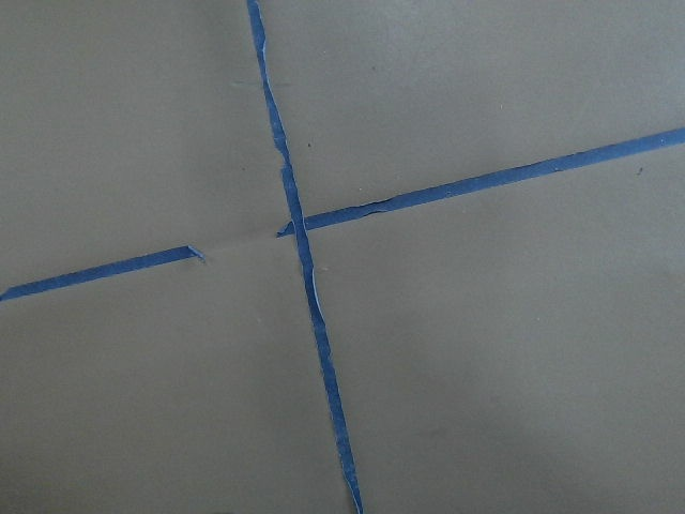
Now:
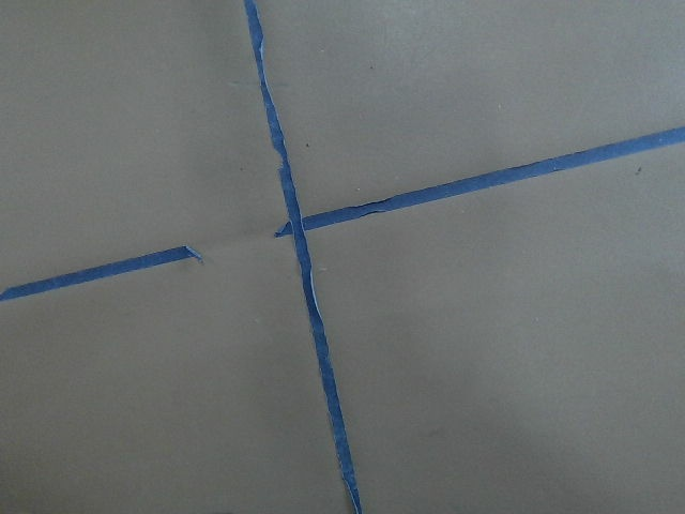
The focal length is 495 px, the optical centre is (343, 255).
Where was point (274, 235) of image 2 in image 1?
[276, 234]
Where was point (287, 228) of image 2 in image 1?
[289, 228]
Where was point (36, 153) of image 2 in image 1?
[39, 153]
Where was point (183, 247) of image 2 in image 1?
[185, 247]
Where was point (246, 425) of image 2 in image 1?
[248, 424]
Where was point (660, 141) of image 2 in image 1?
[662, 142]
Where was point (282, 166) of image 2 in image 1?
[284, 166]
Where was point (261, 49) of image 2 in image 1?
[263, 50]
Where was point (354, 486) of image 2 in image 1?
[356, 485]
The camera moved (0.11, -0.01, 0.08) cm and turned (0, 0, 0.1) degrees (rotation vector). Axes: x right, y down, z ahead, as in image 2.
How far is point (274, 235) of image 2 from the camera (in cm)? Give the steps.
Match in image 1: (276, 234)
Lens distortion: small
With the camera's turn undone = (276, 234) rotated by (0, 0, -0.1) degrees = (276, 234)
Shift in x = 276 − 274 = 2 px, too small to triangulate
Estimated depth ≈ 37.7 cm
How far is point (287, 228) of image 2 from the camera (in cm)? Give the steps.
Match in image 1: (289, 228)
Lens distortion: small
With the camera's turn undone = (289, 228) rotated by (0, 0, -0.1) degrees = (289, 228)
Shift in x = 289 − 287 = 2 px, too small to triangulate
Estimated depth ≈ 37.6 cm
